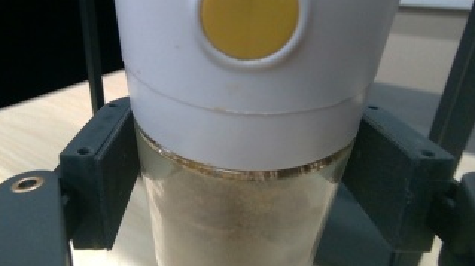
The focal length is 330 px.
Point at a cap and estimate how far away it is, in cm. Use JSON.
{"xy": [250, 28], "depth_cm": 5.1}
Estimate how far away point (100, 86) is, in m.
0.252
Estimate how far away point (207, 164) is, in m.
0.065
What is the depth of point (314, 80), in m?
0.057
